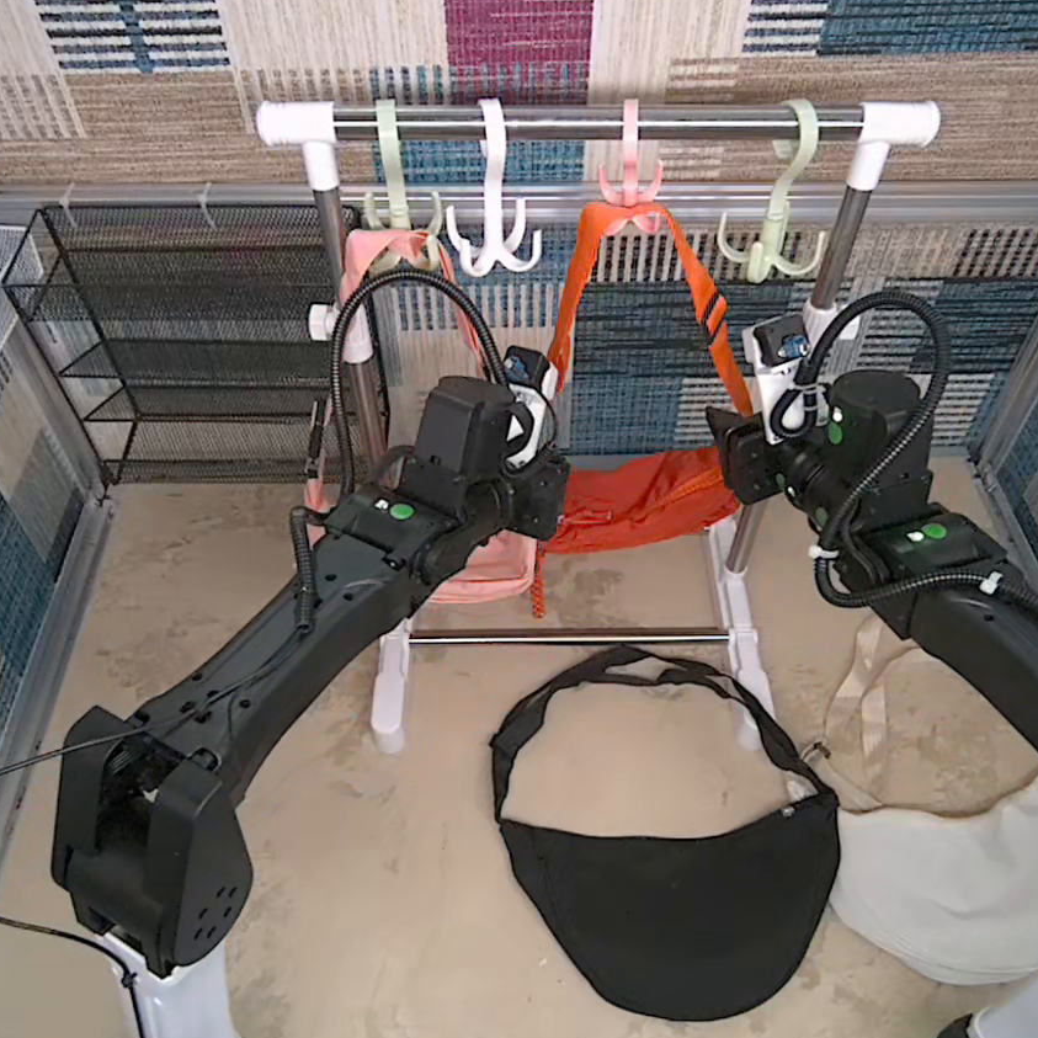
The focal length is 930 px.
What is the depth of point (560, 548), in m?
0.960
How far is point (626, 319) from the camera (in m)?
1.105
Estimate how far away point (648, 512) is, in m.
0.966
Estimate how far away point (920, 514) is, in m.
0.649
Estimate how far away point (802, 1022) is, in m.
0.807
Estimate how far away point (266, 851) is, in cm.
90.8
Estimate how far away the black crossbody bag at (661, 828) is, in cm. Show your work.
True size ≈ 35.7 cm
Edge pixels: (525, 692), (797, 965)
Size in pixels = √((797 − 525)² + (965 − 692)²) = 385 px
Distance = focal length × true size ÷ size in pixels = 930 × 35.7 ÷ 385 = 86.2 cm
